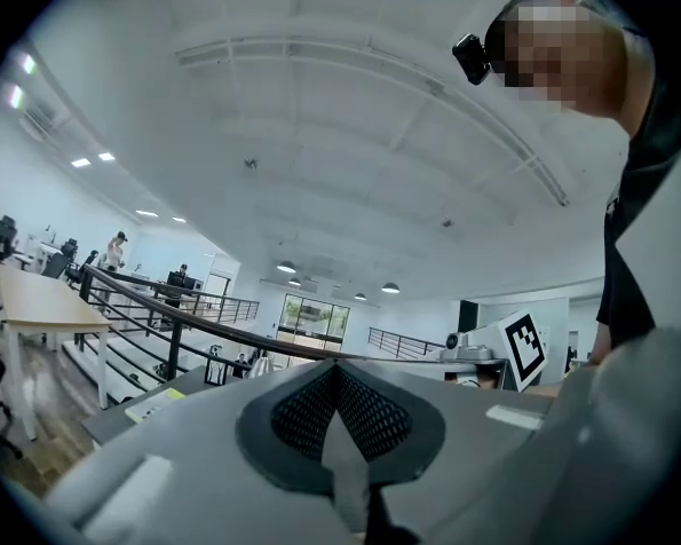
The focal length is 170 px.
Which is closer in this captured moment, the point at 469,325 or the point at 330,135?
the point at 330,135

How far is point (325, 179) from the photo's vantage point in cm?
300.6

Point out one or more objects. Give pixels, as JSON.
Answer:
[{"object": "lamp", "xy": [256, 365]}]

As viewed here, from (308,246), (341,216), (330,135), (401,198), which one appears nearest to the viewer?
(330,135)

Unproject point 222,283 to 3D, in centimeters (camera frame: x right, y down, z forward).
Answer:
(-377.0, 33.4, 486.4)

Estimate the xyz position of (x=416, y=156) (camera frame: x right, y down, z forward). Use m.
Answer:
(1.138, -1.750, 2.213)

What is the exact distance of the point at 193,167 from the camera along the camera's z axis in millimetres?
1875

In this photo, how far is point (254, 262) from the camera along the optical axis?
18.764ft

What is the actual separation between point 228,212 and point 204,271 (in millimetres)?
2305

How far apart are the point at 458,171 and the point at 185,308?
5.868m

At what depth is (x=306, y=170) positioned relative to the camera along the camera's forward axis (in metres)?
2.843

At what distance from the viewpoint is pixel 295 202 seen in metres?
3.706

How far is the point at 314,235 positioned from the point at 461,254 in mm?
4020

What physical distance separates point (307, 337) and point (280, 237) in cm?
420.4

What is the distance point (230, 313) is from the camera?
4914 millimetres

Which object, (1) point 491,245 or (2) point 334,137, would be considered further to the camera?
(1) point 491,245

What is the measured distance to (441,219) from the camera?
3299 mm

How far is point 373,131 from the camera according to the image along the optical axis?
200.1cm
